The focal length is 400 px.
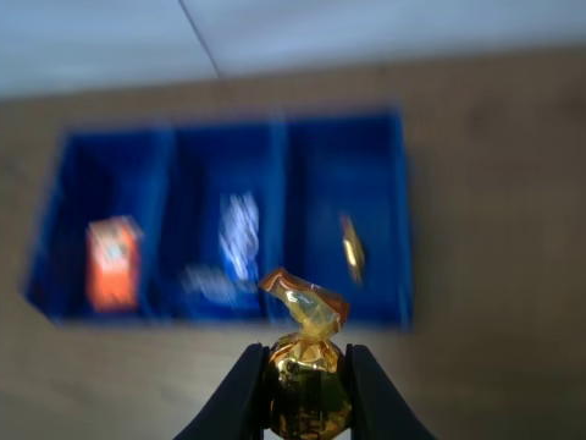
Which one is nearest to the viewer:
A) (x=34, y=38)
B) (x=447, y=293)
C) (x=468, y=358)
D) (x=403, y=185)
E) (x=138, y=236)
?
(x=403, y=185)

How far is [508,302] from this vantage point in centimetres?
32.1

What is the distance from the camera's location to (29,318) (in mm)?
398

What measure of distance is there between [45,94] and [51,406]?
0.362 meters

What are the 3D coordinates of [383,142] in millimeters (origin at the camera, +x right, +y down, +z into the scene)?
(81, -69, 352)

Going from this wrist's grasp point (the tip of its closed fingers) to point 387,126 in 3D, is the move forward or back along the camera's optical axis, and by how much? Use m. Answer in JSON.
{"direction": "forward", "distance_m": 0.224}

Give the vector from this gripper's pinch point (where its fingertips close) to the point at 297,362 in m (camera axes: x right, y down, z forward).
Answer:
(-0.005, -0.003, -0.019)

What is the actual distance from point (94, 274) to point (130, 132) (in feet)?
0.411

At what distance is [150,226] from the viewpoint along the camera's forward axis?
1.025 ft

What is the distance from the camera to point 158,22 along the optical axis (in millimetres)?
393

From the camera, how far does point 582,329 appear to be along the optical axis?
0.303 metres

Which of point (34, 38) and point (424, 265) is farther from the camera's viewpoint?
point (34, 38)

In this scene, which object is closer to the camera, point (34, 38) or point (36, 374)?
point (36, 374)

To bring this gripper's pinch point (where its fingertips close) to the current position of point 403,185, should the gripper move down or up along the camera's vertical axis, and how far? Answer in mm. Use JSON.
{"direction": "up", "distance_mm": 57}

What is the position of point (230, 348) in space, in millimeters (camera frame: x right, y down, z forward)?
(-54, 112, 351)

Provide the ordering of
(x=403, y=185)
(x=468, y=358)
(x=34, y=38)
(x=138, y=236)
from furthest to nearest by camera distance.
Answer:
(x=34, y=38) → (x=138, y=236) → (x=468, y=358) → (x=403, y=185)

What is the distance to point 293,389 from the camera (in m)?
0.078

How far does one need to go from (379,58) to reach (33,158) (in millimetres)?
406

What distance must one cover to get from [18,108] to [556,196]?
605mm

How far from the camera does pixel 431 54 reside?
42.0 centimetres

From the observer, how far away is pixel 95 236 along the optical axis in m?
0.365

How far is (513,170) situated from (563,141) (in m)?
0.058

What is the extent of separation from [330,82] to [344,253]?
19.6cm

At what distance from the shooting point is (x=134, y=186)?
0.425 meters

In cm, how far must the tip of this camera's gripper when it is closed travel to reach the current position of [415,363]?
25.3

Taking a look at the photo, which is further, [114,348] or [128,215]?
[128,215]

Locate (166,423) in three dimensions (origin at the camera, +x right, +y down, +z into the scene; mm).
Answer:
(-105, 171, 338)
